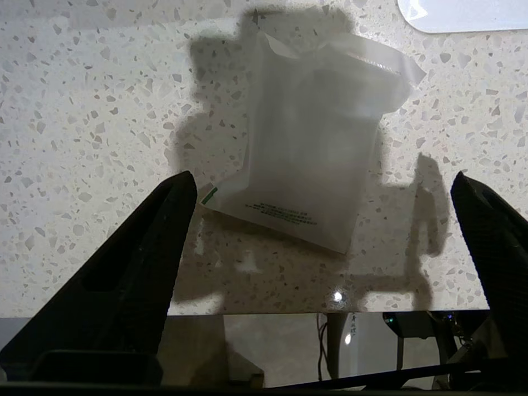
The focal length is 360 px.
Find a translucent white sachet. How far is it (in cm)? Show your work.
Location: (311, 150)
Endpoints: (279, 233), (347, 34)
Apparent size = √((347 - 279)² + (233 - 34)²) = 210 px
Physical size ≈ 8.2 cm
Distance from the camera = focal length · physical size / apparent size = 360 · 8.2 / 210 = 14.1 cm
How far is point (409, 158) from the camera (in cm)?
15.9
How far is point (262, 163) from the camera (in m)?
0.138
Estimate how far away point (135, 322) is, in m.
0.087
